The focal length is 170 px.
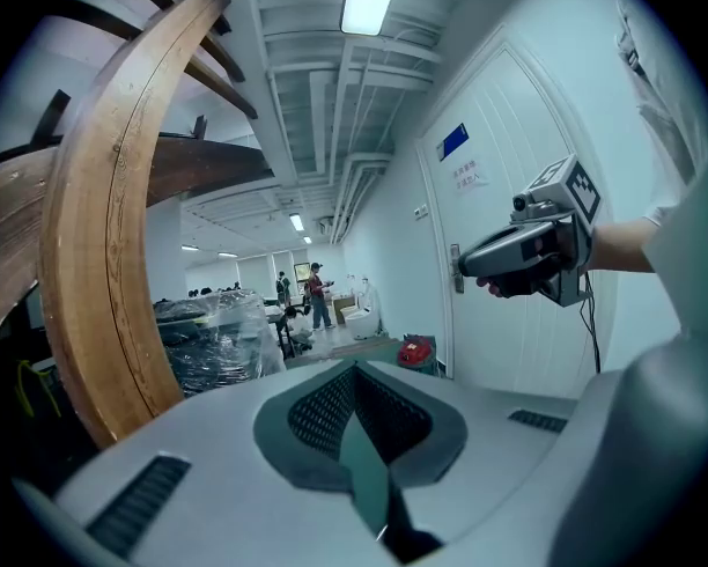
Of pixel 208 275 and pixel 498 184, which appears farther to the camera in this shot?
pixel 208 275

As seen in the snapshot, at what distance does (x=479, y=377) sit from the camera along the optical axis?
3.376ft

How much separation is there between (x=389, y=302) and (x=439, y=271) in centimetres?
148.6

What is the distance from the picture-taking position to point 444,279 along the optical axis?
1283 millimetres

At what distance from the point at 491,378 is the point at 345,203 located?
3141mm

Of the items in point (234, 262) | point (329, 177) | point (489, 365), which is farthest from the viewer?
point (234, 262)

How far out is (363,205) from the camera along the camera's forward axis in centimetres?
307.9

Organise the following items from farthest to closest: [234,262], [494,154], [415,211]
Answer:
[234,262], [415,211], [494,154]

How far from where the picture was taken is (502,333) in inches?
32.20

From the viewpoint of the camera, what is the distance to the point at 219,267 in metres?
4.236

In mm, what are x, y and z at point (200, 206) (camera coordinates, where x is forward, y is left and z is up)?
(2311, 2701, 1328)

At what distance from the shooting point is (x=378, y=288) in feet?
10.550

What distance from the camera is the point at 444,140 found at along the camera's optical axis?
2.891ft

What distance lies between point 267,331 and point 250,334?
27.4 centimetres

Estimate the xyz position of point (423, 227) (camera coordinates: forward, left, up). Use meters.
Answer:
(1.442, -0.623, 0.497)

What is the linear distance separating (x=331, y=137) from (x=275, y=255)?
3911mm

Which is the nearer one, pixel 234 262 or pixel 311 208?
pixel 311 208

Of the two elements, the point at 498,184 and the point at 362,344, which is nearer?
the point at 498,184

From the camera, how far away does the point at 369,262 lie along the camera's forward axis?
348.0cm

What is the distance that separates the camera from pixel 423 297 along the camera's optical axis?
1680 millimetres

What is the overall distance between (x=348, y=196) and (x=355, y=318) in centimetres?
222.4

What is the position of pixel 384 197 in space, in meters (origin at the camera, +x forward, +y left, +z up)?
(2.120, -0.403, 1.132)

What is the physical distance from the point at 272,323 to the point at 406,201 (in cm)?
233.0
